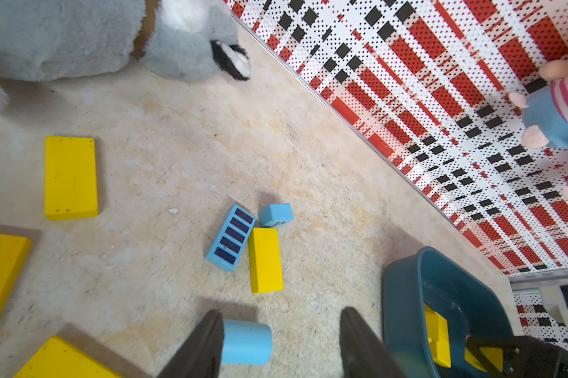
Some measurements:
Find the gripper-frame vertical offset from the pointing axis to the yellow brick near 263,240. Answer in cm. The gripper's vertical error to the yellow brick near 263,240, expressed in its own frame, is 7.5 centimetres down.
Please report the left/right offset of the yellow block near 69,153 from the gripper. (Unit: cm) Estimate: 16.6 centimetres to the left.
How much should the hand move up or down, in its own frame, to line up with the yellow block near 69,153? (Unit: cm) The gripper's vertical error to the yellow block near 69,153, expressed in its own frame, is 2.4 centimetres up.
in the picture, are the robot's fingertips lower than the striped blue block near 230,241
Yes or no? Yes.
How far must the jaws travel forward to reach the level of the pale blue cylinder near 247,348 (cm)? 5.4 centimetres or so.
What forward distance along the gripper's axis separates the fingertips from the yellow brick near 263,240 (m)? I'd say 0.140 metres.
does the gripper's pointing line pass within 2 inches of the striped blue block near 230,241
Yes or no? No.
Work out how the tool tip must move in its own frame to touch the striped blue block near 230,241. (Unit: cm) Shift 4.8 centimetres to the left, 6.4 centimetres down and 12.3 centimetres forward.
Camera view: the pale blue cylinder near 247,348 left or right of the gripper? Left, I think.
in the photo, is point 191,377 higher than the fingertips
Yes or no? No.
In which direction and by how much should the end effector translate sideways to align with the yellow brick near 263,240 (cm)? Looks like 1.7 centimetres to the left.
